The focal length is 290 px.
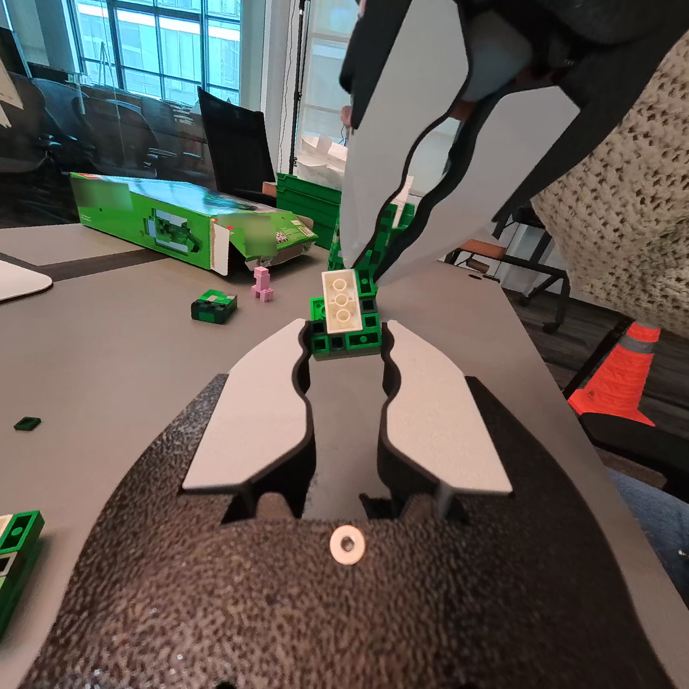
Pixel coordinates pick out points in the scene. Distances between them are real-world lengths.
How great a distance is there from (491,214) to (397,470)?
0.105 m

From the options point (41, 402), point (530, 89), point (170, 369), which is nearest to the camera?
point (530, 89)

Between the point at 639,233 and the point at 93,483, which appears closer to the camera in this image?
the point at 93,483

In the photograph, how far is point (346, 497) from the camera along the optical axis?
0.574 ft

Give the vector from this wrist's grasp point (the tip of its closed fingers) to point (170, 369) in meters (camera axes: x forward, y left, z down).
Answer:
(0.093, 0.143, 0.029)

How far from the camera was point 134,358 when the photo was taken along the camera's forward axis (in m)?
0.238

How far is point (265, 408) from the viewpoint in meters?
0.081

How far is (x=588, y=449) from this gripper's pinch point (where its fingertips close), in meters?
0.270

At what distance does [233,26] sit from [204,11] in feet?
1.371

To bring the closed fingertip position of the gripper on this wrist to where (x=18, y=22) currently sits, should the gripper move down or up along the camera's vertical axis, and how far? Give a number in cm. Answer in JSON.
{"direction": "up", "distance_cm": 387.0}

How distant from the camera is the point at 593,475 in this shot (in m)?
0.235

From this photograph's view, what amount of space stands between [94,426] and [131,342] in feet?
0.318

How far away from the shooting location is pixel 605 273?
0.246m

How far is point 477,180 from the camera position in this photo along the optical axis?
0.109 meters

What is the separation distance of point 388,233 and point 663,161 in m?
0.253

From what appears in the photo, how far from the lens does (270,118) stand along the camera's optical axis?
3.692 metres

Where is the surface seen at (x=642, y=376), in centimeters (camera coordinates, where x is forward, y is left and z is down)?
(137.9, -142.3, 15.3)

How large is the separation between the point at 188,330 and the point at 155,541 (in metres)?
0.269

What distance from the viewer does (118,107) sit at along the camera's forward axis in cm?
284.5

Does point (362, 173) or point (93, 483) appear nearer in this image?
point (362, 173)

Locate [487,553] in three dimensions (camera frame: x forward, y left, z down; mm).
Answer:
(49, -24, 35)

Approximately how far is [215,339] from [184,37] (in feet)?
17.853

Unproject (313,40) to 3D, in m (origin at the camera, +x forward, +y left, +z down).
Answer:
(3.491, 0.371, -3.677)

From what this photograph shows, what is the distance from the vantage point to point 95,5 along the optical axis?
3648 millimetres

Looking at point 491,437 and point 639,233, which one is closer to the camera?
point 491,437

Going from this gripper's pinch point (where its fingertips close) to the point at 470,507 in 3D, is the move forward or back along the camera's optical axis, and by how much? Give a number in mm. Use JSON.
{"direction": "back", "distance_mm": 85}

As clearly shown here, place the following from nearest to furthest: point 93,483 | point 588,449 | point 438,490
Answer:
point 438,490 < point 93,483 < point 588,449
